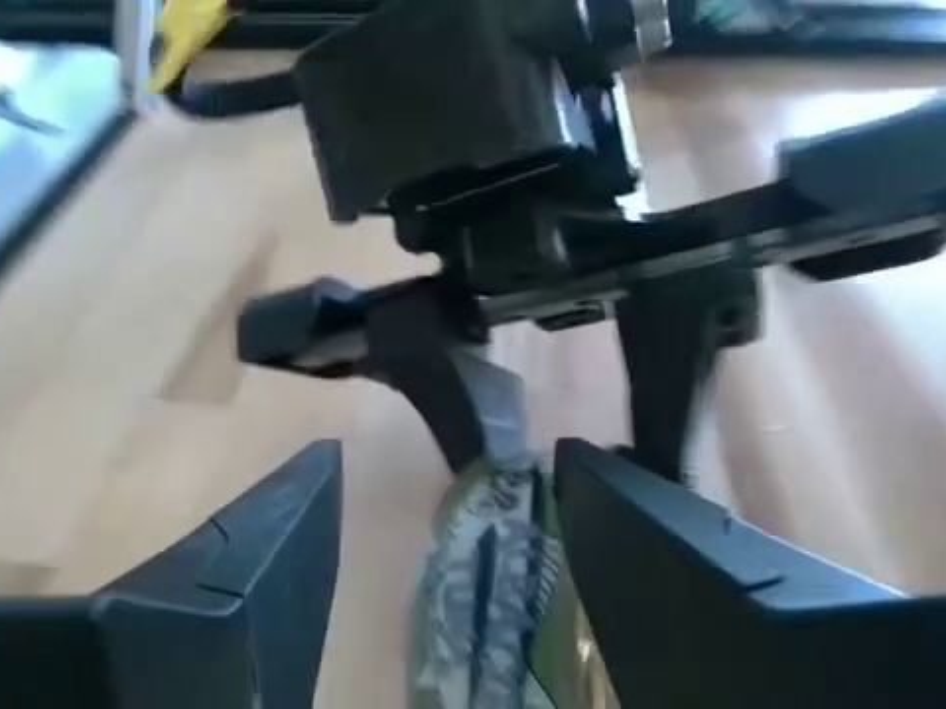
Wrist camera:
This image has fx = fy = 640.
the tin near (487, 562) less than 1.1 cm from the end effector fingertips no
